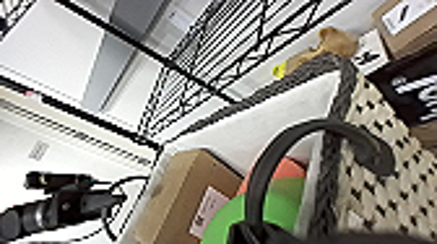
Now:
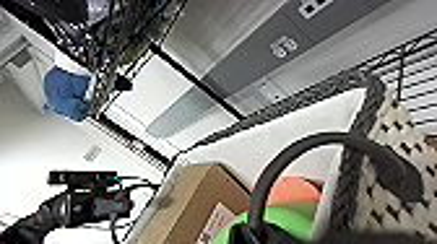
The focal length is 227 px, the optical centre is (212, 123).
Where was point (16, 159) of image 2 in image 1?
out of view
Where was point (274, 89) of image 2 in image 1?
[185, 17]
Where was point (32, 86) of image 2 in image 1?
out of view
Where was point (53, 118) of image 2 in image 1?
out of view
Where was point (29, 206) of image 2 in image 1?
out of view
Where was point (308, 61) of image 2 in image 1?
out of view
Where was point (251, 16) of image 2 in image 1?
out of view
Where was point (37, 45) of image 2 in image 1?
out of view
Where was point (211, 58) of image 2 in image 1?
out of view
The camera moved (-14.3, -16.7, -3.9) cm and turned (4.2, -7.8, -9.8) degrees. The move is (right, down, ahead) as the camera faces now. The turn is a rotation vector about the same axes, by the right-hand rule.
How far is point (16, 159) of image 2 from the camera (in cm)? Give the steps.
In image 1: out of view, so can't triangulate
Depth ≈ 236.9 cm
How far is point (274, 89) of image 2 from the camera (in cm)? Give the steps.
In image 1: (185, 17)
Lens distortion: small
Corrected for the turn = (185, 17) rotated by (-4.2, 7.8, 9.8) degrees = (233, 36)
Parallax in y = 36 − 89 = -53 px
Pixels from centre = 36 − 123 = -87 px
Depth = (focal length × move down − pixels from centre × move ahead) ÷ parallax = (227 × (-16.7) − (-87) × (-3.9)) ÷ (-53) = (-3790.9 − 339.3) ÷ (-53) = -4130.2 ÷ (-53) = 77.9 cm
